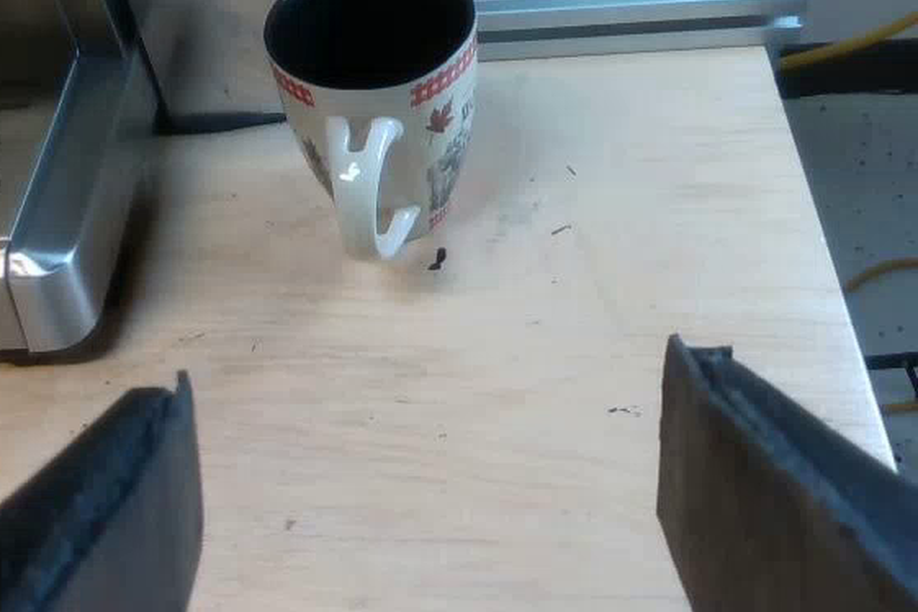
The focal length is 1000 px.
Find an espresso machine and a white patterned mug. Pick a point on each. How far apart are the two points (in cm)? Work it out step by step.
Espresso machine: at (13, 102), depth ≈ 44.6 cm
White patterned mug: at (370, 40), depth ≈ 42.7 cm
Gap in the image plane ≈ 16.0 cm
Depth gap = 44.6 - 42.7 = 1.9 cm
Total distance = sqrt(gap in the image plane^2 + depth gap^2) = sqrt(16.0^2 + 1.9^2) = 16.1 cm
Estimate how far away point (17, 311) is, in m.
0.39
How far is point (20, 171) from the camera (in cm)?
41.3
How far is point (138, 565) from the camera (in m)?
0.09
